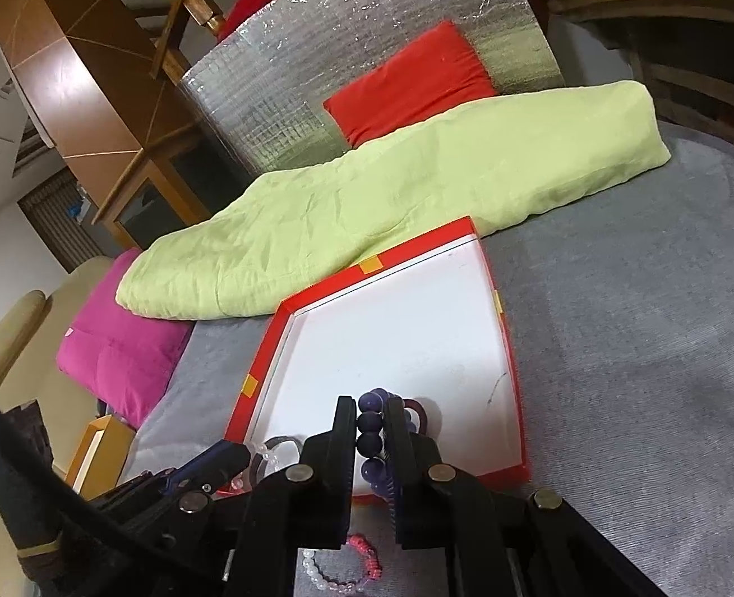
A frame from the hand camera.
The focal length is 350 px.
Q: camera to the point at [359, 33] longer than camera to the point at [477, 261]?
A: Yep.
Q: i need the depth for the point at [295, 493]
Use cm.
A: 6.8 cm.
Q: Depth reading at the point at [339, 251] in cm?
A: 41.6 cm.
Q: dist the point at [477, 261] to the point at [314, 285] in cm?
A: 20.2 cm.
Q: Looking at this photo, what's the depth of the point at [277, 206] in cm?
A: 56.2 cm.
Q: Find the distance between the point at [314, 285] and the camera. Use cm.
A: 42.5 cm.
Q: Is distance camera to the point at [193, 450] smaller than 56 cm?
A: Yep.
Q: I need the actual distance from the point at [193, 450] to the point at [277, 206], not the on-screen one. Use cm.
A: 40.6 cm.
